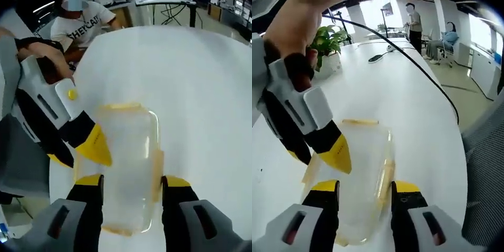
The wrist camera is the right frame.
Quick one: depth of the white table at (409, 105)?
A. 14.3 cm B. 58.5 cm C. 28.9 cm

C.

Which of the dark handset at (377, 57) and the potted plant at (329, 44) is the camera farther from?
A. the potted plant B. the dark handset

B.

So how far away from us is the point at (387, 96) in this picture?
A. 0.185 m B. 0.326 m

B.

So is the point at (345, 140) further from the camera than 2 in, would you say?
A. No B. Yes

B.

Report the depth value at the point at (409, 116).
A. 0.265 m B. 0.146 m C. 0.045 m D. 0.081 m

A.

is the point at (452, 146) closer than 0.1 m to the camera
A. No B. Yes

A.

